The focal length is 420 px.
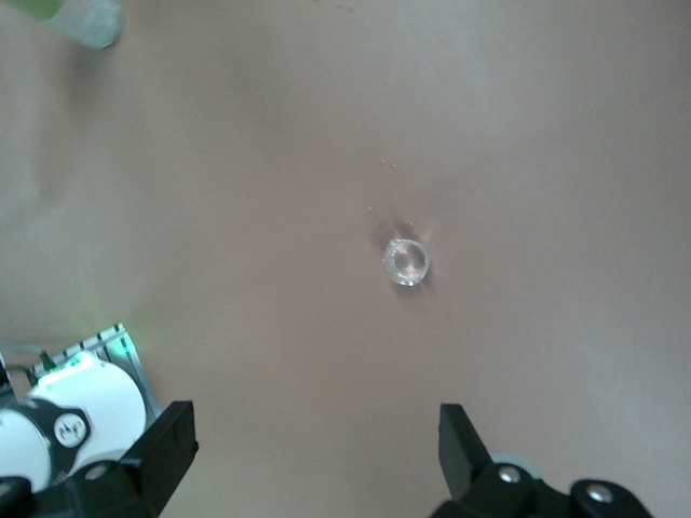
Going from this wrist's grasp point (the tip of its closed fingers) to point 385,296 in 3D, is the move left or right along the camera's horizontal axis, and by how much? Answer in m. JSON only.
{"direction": "right", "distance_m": 0.058}

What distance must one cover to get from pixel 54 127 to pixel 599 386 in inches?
32.92

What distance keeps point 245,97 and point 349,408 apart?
1.426 feet

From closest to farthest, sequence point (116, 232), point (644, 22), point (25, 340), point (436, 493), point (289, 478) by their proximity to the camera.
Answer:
point (644, 22) < point (436, 493) < point (289, 478) < point (116, 232) < point (25, 340)

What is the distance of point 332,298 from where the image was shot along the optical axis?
0.544 m

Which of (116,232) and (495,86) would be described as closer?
(495,86)

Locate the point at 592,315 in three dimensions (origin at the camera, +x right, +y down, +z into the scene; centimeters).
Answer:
(27.2, 6.1, 46.2)

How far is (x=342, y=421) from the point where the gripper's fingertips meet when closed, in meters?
0.419

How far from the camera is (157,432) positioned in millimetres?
124

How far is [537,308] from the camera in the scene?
0.477 m

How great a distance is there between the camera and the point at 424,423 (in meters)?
0.523

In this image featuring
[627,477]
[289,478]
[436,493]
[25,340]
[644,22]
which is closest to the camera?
[644,22]

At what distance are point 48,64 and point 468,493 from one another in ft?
2.660

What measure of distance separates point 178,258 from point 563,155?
515 mm

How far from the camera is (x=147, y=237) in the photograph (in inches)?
24.19

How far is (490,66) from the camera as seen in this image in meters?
0.469

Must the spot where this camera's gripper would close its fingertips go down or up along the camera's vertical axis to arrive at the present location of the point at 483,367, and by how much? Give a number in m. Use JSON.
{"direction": "down", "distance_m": 0.068}

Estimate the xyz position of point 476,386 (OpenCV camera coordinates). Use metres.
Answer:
(0.155, 0.152, 0.503)

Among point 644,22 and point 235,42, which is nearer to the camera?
point 644,22

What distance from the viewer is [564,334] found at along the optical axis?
471mm

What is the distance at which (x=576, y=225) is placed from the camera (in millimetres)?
459

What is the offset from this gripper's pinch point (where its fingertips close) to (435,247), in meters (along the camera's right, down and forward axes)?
(0.116, -0.075, 0.339)

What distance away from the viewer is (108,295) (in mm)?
643

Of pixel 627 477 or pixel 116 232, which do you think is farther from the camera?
pixel 116 232

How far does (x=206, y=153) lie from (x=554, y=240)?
0.458 meters

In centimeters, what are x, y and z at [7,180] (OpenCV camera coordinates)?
(-55.9, -13.1, 67.9)

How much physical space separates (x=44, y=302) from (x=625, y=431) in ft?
2.775
